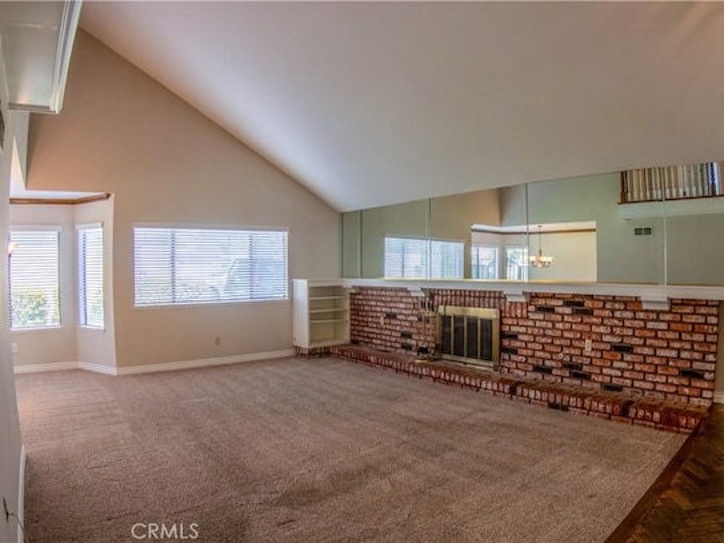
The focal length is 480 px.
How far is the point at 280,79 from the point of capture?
523 cm

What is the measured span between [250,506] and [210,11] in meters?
4.39

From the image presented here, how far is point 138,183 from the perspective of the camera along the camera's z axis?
21.0ft

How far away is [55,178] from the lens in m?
5.91

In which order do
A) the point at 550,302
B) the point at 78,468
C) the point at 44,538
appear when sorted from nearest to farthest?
the point at 44,538 < the point at 78,468 < the point at 550,302

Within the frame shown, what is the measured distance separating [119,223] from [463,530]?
564 cm

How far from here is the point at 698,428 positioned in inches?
156

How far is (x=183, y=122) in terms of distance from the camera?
6.74 metres

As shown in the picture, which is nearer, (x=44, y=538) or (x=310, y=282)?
(x=44, y=538)

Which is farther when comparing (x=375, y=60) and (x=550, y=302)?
(x=550, y=302)

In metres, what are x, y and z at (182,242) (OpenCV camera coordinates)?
(-2.55, -0.41, 6.76)

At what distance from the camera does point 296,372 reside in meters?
6.47

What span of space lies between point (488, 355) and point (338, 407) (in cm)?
219

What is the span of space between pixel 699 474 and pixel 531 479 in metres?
1.09

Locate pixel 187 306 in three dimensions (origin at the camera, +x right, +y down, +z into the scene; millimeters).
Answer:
(-2477, 491, 6768)

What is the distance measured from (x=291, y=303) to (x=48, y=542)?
5.32m

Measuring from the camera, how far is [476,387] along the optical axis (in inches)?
218

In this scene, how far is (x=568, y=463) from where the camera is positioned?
3.50m

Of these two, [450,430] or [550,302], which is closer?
[450,430]

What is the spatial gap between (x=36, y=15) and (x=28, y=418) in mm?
4018

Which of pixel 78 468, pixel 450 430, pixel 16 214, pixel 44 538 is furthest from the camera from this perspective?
pixel 16 214

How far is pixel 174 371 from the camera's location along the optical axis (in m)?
6.52

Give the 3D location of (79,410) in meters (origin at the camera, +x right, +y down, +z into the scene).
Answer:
(-2.87, 1.41, 4.83)
